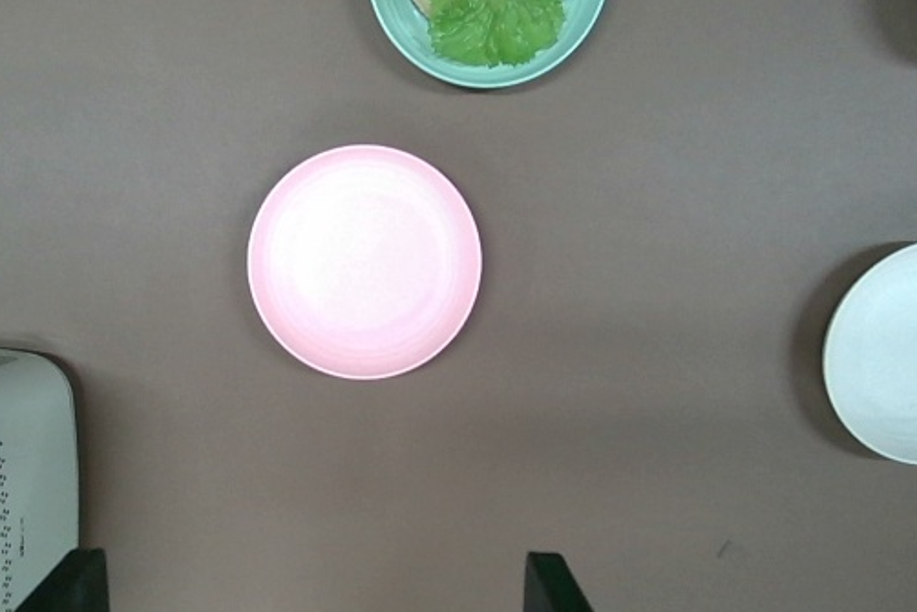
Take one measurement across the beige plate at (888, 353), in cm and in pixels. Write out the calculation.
True size ≈ 16.6 cm
Opposite edges: (880, 262), (880, 453)
Size in the image = 453 - 262 = 191 px
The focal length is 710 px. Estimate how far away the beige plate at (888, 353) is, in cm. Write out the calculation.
Distance = focal length · true size / size in the image = 710 · 16.6 / 191 = 61.7 cm
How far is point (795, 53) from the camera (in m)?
0.599
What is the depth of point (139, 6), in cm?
61.0
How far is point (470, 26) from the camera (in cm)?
58.6
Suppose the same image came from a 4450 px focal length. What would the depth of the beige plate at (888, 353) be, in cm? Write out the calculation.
Distance = focal length · true size / size in the image = 4450 · 16.6 / 191 = 386.8 cm
